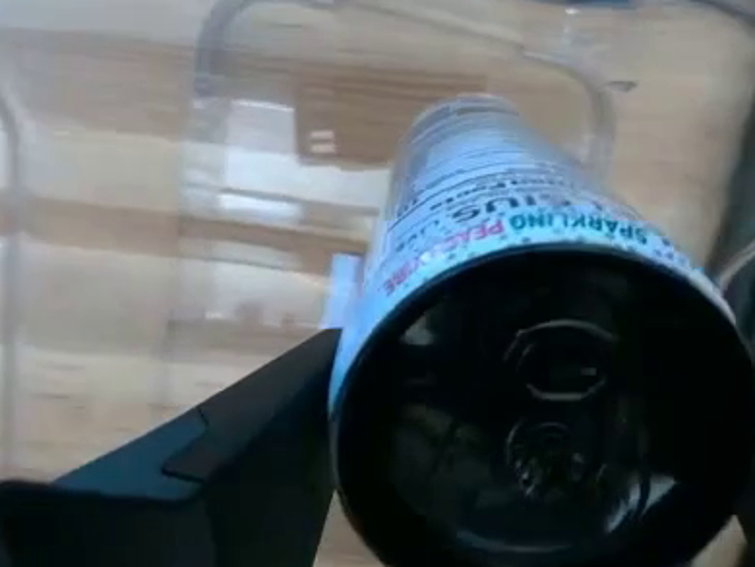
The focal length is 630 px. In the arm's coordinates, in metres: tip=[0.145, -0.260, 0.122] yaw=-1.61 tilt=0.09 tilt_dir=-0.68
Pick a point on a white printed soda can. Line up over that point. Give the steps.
White printed soda can: at (544, 360)
Going straight down, the gripper lands at: (528, 349)
Gap right in the image ≈ -0.002 m
Gap up in the image ≈ 0.010 m
Image right, in the arm's axes = (cos(yaw), sin(yaw)) = (cos(-1.61), sin(-1.61)) = (-0.039, -0.999)
Image up, in the arm's axes = (-sin(yaw), cos(yaw)) = (0.999, -0.039)
Move = gap right × image right + gap up × image up = -0.002 × (-0.039, -0.999) + 0.010 × (0.999, -0.039) = (0.010, 0.002) m
New position = tip + move = (0.145, -0.260) + (0.010, 0.002) = (0.155, -0.258) m
Length of the move = √(0.010² + 0.002²) = 0.010 m
Lined up before the move (within 0.02 m)? 0.010 < 0.02, so yes
